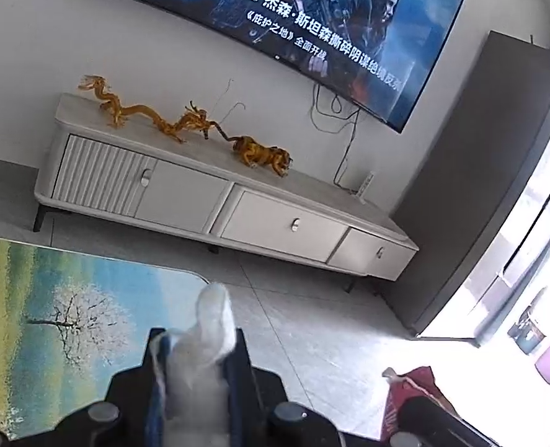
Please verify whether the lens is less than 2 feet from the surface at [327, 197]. No.
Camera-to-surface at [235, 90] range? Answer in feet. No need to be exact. Around 5 feet.
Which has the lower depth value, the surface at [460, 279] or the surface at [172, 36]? The surface at [172, 36].
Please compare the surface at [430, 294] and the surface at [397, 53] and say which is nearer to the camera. The surface at [397, 53].
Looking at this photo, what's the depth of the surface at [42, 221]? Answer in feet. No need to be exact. Around 4 feet.
